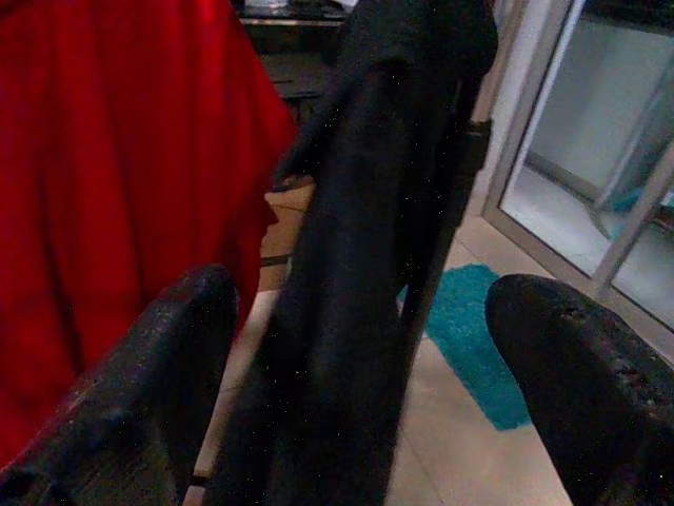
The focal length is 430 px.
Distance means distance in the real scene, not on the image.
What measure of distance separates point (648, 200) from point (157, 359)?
1246mm

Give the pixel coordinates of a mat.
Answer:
[469, 337]

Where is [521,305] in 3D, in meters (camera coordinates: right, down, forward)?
(0.038, 0.011, 0.088)

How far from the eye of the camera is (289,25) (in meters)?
0.872

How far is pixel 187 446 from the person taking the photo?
72 millimetres

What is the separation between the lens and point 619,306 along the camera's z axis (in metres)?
1.152

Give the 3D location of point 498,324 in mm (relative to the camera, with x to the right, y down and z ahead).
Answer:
(37, 17, 97)

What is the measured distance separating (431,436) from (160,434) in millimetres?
904

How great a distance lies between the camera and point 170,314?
0.242 ft

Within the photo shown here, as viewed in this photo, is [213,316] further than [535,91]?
No

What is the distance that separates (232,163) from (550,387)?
0.368 meters

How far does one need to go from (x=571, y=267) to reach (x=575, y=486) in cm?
132.2

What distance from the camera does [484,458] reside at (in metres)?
0.838

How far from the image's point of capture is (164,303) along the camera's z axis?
77 mm

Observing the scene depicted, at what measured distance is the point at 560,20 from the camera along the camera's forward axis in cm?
115.0

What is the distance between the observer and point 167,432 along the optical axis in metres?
0.064

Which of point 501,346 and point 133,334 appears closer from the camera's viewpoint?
point 133,334

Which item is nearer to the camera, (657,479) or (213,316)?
(657,479)
